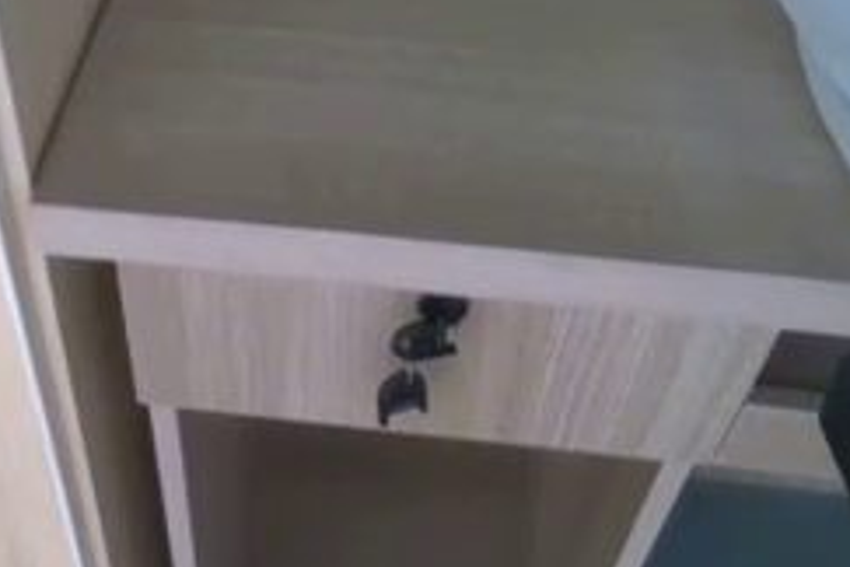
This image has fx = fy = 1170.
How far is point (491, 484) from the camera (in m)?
1.030
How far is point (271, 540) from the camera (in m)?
0.992
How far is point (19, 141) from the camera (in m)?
0.438
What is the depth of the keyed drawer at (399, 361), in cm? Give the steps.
Actual span ≈ 27.3 cm
Endpoints: (131, 334), (744, 396)
Span in pixels = √((744 − 131)² + (396 − 334)²) = 616 px
Depth = focal length × actual span / span in pixels = 1170 × 27.3 / 616 = 51.9 cm
